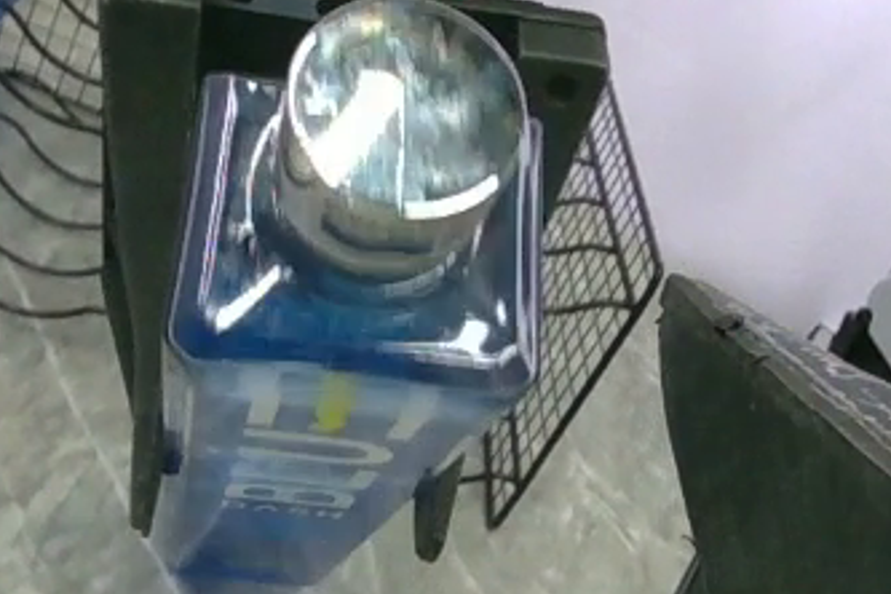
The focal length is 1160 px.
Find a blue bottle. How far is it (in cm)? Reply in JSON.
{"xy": [351, 314], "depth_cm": 18.6}
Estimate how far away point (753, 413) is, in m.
0.11
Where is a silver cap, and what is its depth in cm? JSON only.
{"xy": [408, 113], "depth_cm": 16.8}
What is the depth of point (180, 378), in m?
0.20
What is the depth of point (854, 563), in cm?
8.8
